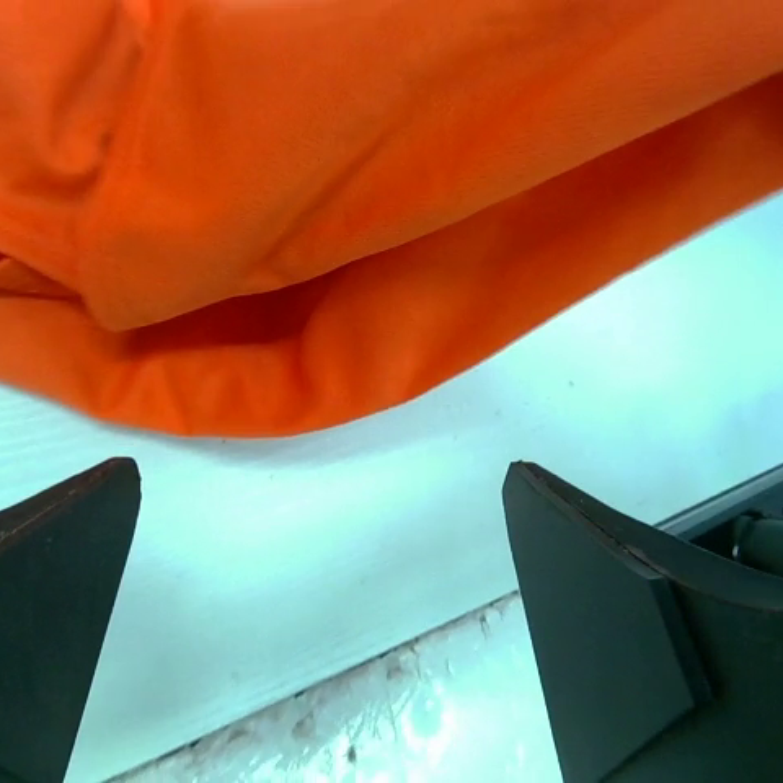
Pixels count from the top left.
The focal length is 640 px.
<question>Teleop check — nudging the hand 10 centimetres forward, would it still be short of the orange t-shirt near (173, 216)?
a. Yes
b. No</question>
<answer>b. No</answer>
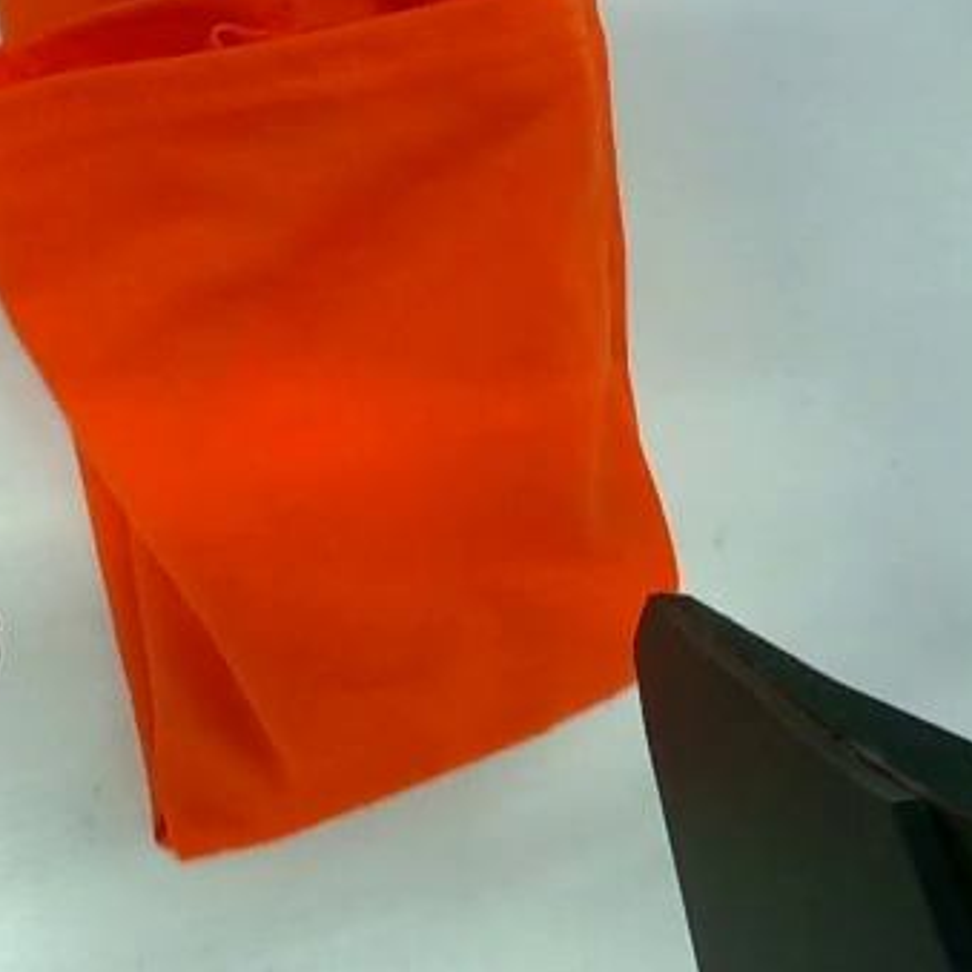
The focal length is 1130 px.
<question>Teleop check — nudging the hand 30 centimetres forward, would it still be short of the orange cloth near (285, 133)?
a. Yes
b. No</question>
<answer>b. No</answer>
